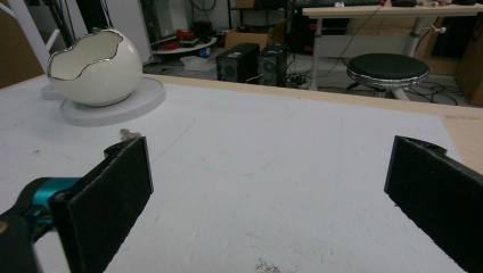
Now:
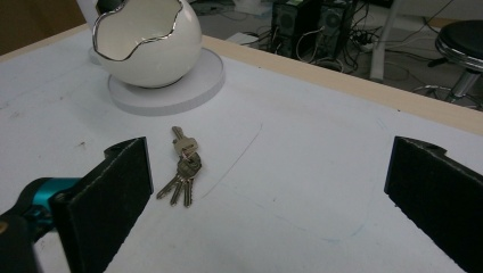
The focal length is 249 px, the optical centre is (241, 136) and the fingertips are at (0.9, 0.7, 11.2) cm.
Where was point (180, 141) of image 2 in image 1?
[127, 135]
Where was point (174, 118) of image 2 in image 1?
[122, 124]
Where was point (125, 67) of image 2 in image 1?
[76, 86]
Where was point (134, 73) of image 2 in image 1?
[85, 91]
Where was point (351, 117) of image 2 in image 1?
[263, 105]
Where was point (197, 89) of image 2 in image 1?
[141, 101]
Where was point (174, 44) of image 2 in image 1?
[118, 67]
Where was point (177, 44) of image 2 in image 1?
[120, 67]
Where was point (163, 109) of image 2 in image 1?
[111, 118]
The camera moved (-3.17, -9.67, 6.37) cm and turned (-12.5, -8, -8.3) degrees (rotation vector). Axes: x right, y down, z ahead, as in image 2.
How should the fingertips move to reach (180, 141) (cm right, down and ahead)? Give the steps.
In image 1: (127, 135)
Lens distortion: small
Without the rotation = (127, 135) rotated by (12.5, 8, 8.3) degrees = (169, 67)
Shift in y = 67 - 141 = -74 px
Pixels from centre = 67 - 136 = -69 px
Depth = (focal length · move down - pixels from centre · move ahead) / shift = (249 · (-9.67) - (-69) · 6.37) / (-74) = (-2407.83 - (-439.53)) / (-74) = -1968.3 / (-74) = 26.6 cm
Right of the camera = (x - centre x) · depth / focal length = (180 - 241) · 26.6 / 249 = -6.5 cm
Down from the camera = (y - centre y) · depth / focal length = (141 - 136) · 26.6 / 249 = 0.5 cm
From the fingertips = (right, down, depth) - fingertips = (-6.5, 0.5, 26.6) - (0.9, 0.7, 11.2) = (-7.4, -0.2, 15.4) cm
Between the fingers? no
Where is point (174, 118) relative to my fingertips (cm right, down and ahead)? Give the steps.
In image 1: (122, 124)
Lens distortion: small
Without the rotation = (122, 124) rotated by (12.5, 8, 8.3) degrees = (165, 56)
Shift in y = 56 - 118 = -62 px
Pixels from centre = 56 - 136 = -80 px
Depth = (focal length · move down - pixels from centre · move ahead) / shift = (249 · (-9.67) - (-80) · 6.37) / (-62) = (-2407.83 - (-509.6)) / (-62) = -1898.23 / (-62) = 30.6 cm
Right of the camera = (x - centre x) · depth / focal length = (174 - 241) · 30.6 / 249 = -8.2 cm
Down from the camera = (y - centre y) · depth / focal length = (118 - 136) · 30.6 / 249 = -2.2 cm
From the fingertips = (right, down, depth) - fingertips = (-8.2, -2.2, 30.6) - (0.9, 0.7, 11.2) = (-9.1, -2.9, 19.4) cm
Between the fingers? no
